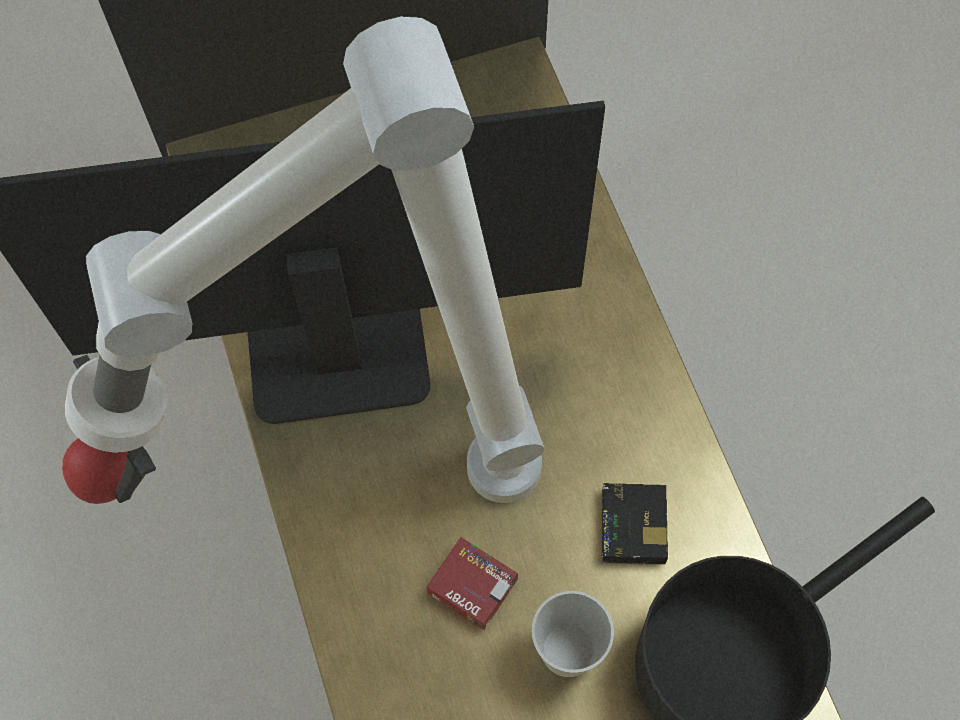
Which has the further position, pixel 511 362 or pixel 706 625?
pixel 706 625

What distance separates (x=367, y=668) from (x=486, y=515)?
0.227 m

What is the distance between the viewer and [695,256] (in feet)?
8.834

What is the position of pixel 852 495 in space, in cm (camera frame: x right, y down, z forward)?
(68.3, 24.9, 248.9)

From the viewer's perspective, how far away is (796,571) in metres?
2.432

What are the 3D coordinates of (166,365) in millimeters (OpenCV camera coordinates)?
(-602, 11, 2606)

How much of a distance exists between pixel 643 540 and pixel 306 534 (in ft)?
1.309

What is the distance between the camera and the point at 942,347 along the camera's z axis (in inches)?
102.69

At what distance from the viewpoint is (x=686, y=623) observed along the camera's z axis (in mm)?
1566

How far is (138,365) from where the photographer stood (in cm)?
110.3

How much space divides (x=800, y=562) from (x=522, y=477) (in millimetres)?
1010

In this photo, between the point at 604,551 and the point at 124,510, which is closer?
the point at 604,551

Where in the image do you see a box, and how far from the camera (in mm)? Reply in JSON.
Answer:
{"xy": [634, 523], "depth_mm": 1591}

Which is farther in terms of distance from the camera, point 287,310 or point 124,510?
point 124,510

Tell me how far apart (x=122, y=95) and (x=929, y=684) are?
1.964m

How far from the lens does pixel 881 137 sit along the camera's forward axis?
280.2 centimetres

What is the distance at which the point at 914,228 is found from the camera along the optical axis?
2.714 meters

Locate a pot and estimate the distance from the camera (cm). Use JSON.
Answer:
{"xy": [746, 634], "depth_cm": 156.0}

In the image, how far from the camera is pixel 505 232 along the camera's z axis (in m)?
1.484
